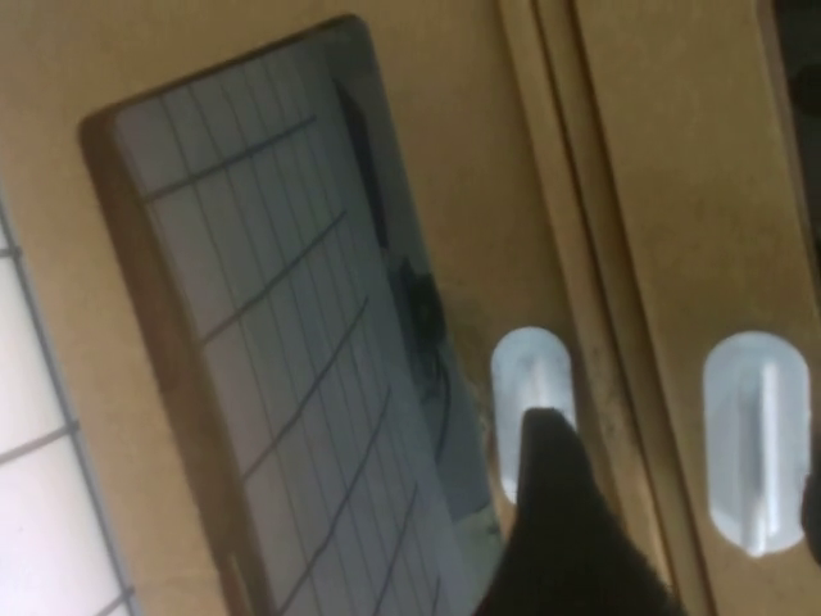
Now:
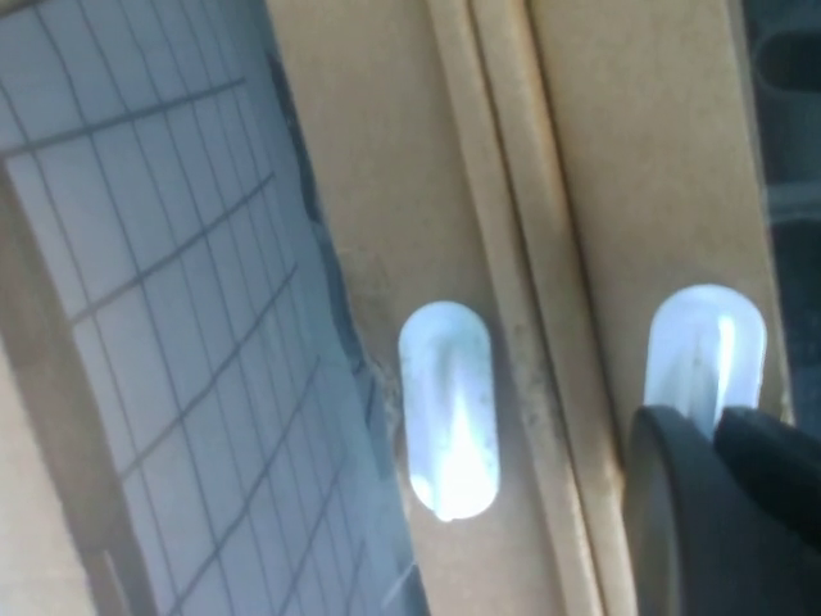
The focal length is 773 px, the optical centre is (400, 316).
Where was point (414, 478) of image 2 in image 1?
[505, 481]
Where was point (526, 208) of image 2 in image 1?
[604, 244]
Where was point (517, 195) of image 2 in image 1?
[596, 233]
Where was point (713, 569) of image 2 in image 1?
on the gripper
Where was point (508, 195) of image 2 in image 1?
[588, 233]
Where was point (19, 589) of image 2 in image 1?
[160, 588]
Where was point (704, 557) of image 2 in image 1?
on the gripper
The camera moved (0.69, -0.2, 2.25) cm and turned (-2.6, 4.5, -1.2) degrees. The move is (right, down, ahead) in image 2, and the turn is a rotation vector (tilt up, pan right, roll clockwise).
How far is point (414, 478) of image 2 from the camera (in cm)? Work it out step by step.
Same point in image 1: (505, 481)
Lens distortion: small
With the camera's turn undone = (505, 481) rotated by (2.6, -4.5, 1.2) degrees = (440, 445)
Shift in y = 445 - 478 = -33 px
Pixels from centre = 445 - 316 = 129 px
Depth = (focal length * move down - pixels from centre * move ahead) / shift = (773 * (-0.2) - 129 * 2.25) / (-33) = (-154.6 - 290.25) / (-33) = -444.85 / (-33) = 13.5 cm
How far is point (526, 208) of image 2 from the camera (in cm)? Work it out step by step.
Same point in image 1: (604, 244)
Lens distortion: small
With the camera's turn undone = (604, 244) rotated by (2.6, -4.5, 1.2) degrees = (543, 214)
Shift in x = 543 - 526 = 17 px
Pixels from centre = 543 - 400 = 143 px
Depth = (focal length * move right - pixels from centre * move ahead) / shift = (773 * 0.69 - 143 * 2.25) / 17 = (533.37 - 321.75) / 17 = 211.62 / 17 = 12.4 cm
